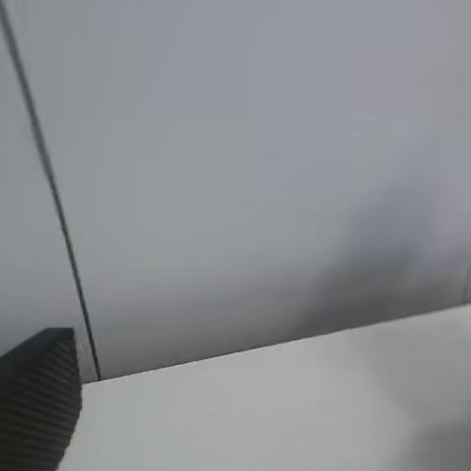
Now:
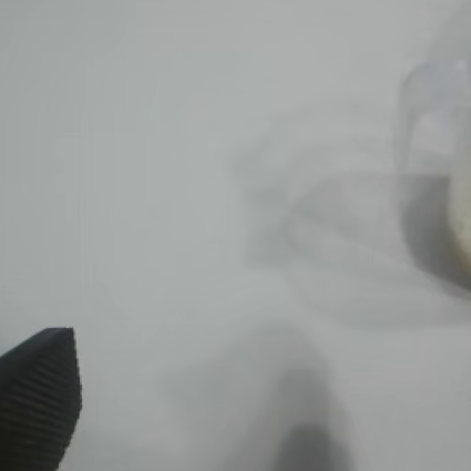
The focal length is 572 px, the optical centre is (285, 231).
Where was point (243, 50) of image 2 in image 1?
out of view
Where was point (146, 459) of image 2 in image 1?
out of view
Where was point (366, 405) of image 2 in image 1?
out of view
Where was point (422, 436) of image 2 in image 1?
out of view
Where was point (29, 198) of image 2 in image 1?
out of view
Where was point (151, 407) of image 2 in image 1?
out of view
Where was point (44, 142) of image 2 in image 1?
out of view
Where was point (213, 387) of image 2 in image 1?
out of view
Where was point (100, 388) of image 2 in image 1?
out of view
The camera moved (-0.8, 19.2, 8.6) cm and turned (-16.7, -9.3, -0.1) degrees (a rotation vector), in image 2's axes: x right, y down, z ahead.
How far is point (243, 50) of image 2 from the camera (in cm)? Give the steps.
Same point in image 1: out of view, so can't triangulate
Estimated depth ≈ 30.8 cm
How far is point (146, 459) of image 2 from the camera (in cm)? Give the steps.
Same point in image 1: out of view, so can't triangulate
Estimated depth ≈ 17.2 cm
